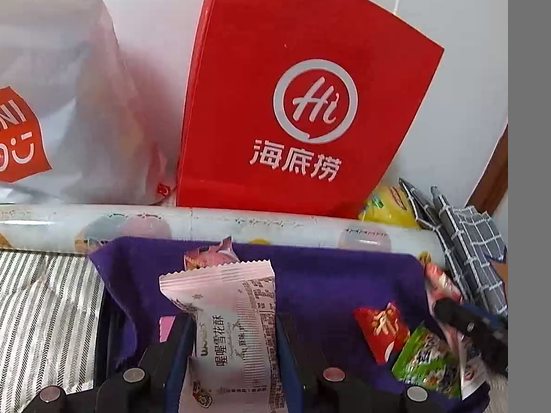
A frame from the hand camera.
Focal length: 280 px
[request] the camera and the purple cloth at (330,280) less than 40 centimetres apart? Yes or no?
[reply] Yes
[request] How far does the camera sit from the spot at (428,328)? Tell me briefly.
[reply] Roughly 24.0 centimetres from the viewpoint.
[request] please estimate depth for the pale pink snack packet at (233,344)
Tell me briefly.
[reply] The depth is 10.1 centimetres.
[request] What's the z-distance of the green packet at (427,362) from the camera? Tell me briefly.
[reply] About 18.5 centimetres.
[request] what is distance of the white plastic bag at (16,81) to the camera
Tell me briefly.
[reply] Around 13.4 centimetres.
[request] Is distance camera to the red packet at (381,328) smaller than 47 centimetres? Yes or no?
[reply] Yes
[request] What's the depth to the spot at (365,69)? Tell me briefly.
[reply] I'd estimate 23.2 centimetres.
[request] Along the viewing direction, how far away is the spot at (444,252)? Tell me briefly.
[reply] Roughly 35.2 centimetres from the viewpoint.
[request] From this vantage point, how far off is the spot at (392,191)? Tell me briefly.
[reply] The spot at (392,191) sits about 42.1 centimetres away.
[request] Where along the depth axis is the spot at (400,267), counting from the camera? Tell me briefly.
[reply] About 29.8 centimetres.
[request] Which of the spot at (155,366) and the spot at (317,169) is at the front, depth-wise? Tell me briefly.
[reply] Should be the spot at (155,366).
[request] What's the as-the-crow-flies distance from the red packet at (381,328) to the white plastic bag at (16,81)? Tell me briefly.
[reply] Roughly 35.1 centimetres in a straight line.
